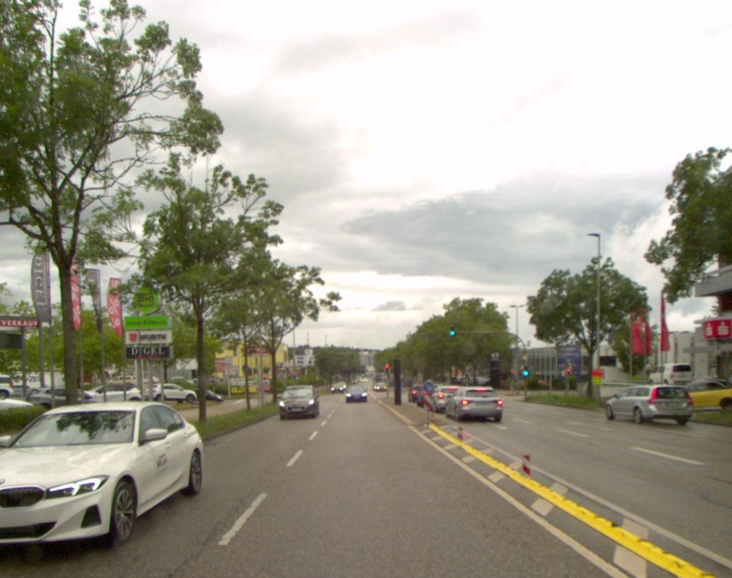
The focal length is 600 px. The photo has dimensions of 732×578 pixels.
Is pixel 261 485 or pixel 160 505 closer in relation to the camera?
pixel 160 505

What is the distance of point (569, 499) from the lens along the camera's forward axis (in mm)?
8094

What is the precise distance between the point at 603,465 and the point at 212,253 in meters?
14.5

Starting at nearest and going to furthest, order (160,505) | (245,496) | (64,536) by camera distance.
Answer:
(64,536) → (160,505) → (245,496)

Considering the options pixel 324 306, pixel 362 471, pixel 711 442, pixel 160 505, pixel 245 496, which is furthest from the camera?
pixel 324 306

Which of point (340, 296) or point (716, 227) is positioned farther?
point (340, 296)

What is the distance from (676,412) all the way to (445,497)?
51.8 feet

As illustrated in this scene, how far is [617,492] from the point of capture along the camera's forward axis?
8852 millimetres

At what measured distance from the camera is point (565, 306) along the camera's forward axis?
3863cm

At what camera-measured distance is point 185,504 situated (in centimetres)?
839

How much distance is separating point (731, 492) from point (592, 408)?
27557mm

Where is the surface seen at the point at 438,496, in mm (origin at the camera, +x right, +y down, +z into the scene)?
(1046, 3024, 8480)

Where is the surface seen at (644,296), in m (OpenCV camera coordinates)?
(17.54, 0.72, 39.06)

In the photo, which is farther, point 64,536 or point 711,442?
point 711,442

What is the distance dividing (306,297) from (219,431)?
76.7ft

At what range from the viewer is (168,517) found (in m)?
7.59

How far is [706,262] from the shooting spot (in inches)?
998

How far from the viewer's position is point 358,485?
9487 mm

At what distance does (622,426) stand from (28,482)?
72.6 ft

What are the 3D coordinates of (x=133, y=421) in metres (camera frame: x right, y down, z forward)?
(-2.90, 1.65, 7.26)

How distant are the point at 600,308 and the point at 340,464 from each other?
2867cm

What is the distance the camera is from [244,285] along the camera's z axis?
2257cm

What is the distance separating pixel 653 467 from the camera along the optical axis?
1142 centimetres
